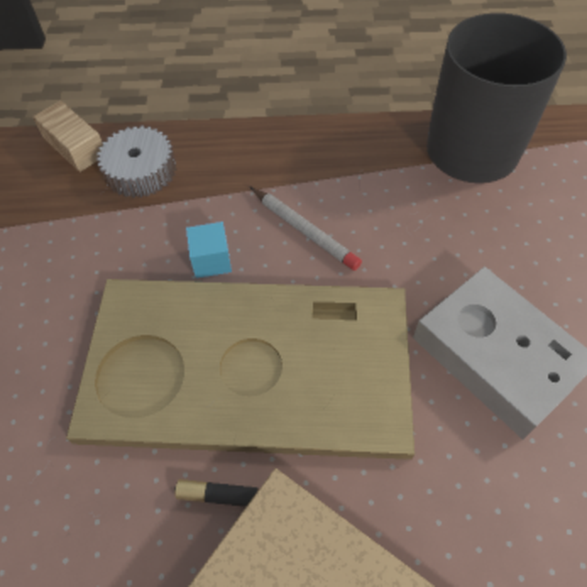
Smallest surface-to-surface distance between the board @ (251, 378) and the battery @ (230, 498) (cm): 2 cm
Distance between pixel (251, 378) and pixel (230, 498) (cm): 7 cm
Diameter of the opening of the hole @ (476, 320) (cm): 2 cm
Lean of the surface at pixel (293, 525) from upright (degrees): 90 deg
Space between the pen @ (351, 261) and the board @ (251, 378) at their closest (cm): 2 cm
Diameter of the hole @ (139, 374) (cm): 5 cm
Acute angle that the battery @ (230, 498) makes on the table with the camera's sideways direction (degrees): 6 deg
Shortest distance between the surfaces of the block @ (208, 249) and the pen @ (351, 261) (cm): 4 cm
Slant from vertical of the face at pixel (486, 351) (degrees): 90 deg
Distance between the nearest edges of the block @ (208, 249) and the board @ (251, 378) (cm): 1 cm
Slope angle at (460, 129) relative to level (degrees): 89 deg
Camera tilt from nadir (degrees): 31 deg
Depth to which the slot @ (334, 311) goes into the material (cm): 1 cm
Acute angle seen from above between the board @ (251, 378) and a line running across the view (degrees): 3 deg
